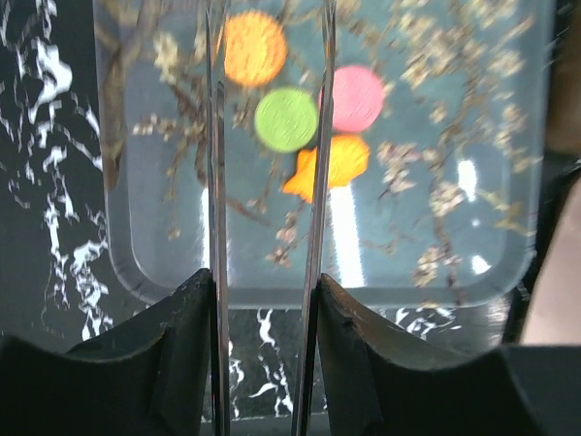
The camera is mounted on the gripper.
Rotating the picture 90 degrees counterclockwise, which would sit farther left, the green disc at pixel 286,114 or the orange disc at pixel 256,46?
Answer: the orange disc
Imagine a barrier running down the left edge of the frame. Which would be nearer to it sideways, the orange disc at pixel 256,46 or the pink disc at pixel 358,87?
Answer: the orange disc
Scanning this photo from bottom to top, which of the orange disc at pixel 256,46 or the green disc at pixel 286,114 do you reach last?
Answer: the orange disc
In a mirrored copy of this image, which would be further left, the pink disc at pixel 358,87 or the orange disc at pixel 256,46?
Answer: the pink disc
